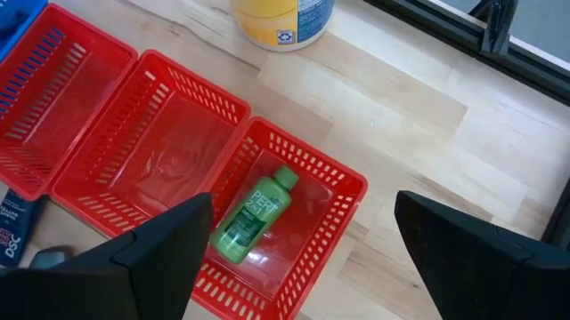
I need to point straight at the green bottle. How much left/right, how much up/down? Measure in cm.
Left by 3.7cm, down by 8.2cm
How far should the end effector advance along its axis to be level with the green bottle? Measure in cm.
13.2cm
